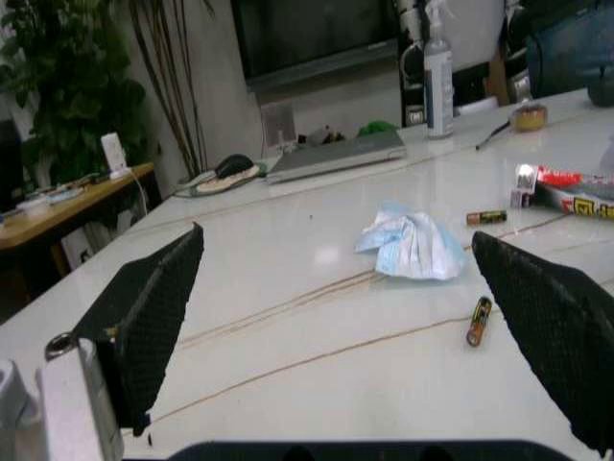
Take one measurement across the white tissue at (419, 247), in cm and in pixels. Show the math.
True size ~ 12.8 cm
Edge pixels: (364, 230), (464, 262)
Size in pixels = sqrt((464 - 364)**2 + (262 - 230)**2) = 105 px
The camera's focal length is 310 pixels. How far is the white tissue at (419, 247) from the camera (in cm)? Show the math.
Distance = focal length * true size / size in pixels = 310 * 12.8 / 105 = 37.8 cm
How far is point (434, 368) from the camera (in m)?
0.230
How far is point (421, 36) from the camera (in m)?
0.926
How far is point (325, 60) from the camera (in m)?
2.180
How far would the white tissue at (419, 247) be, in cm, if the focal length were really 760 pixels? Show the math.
Distance = focal length * true size / size in pixels = 760 * 12.8 / 105 = 92.6 cm
